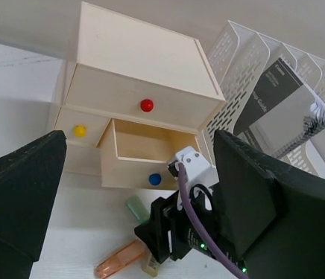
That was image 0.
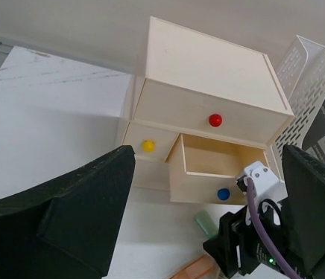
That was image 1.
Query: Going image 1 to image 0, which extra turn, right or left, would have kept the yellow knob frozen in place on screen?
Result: Left.
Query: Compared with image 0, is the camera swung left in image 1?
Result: Yes.
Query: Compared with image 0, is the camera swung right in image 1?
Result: No.
